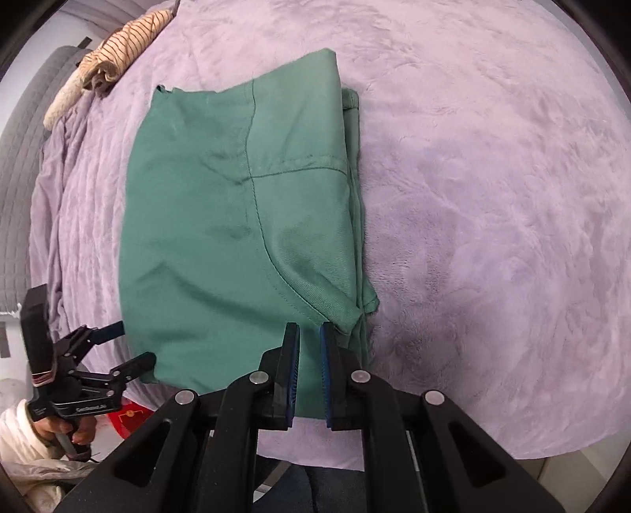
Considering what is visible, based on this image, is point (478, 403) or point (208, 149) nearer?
point (478, 403)

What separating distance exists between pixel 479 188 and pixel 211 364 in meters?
0.242

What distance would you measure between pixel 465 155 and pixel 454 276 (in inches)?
3.73

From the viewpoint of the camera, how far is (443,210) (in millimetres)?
145

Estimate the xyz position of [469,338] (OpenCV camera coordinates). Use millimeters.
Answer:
(106, 48, 130)

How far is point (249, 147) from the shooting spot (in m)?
0.158

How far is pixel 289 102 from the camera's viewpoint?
146 millimetres

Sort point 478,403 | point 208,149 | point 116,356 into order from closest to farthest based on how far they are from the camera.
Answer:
point 478,403 < point 208,149 < point 116,356

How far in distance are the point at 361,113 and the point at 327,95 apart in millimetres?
55

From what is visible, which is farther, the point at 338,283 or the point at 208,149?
the point at 208,149

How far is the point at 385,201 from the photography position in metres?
0.159

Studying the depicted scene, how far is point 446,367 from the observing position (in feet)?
0.442

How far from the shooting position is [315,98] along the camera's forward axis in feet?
0.447

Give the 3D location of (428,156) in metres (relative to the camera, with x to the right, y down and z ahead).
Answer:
(0.089, -0.082, 0.153)

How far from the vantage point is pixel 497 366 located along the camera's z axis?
120 mm

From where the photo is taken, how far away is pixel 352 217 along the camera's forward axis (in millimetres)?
150

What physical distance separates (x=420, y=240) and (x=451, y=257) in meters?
0.024

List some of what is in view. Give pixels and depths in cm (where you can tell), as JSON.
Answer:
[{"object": "grey padded headboard", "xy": [20, 178]}, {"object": "green garment", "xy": [237, 221], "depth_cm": 16.3}, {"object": "striped beige cloth", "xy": [118, 40]}]
